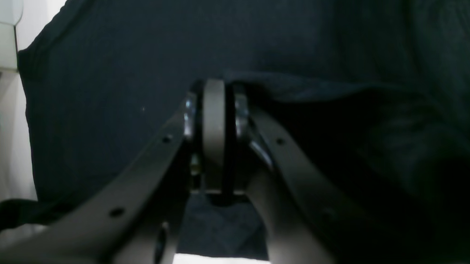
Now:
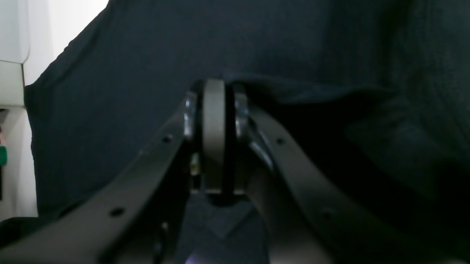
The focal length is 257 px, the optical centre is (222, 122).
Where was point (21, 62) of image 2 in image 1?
[14, 24]
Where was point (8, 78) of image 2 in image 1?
[1, 40]
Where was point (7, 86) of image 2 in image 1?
[0, 47]
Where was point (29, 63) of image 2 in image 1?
[22, 25]
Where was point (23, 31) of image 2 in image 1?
out of view
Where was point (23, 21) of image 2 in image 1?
out of view
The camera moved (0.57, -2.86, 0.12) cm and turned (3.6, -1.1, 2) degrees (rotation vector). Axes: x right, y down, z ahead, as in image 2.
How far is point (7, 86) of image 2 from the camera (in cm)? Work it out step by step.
Match in image 1: (0, 47)
Lens distortion: small
Without the rotation = (0, 47) rotated by (-3.6, 1.1, -2) degrees = (10, 73)
Shift in y = 73 - 86 = -13 px
Pixels from centre = 73 - 122 = -49 px
Depth = (focal length × move down - pixels from centre × move ahead) / shift = (257 × (-2.86) - (-49) × 0.12) / (-13) = (-735.02 - (-5.88)) / (-13) = -729.14 / (-13) = 56.1 cm
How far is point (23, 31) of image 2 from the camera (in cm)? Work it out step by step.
Match in image 1: out of view, so can't triangulate
Estimated depth ≈ 56.6 cm
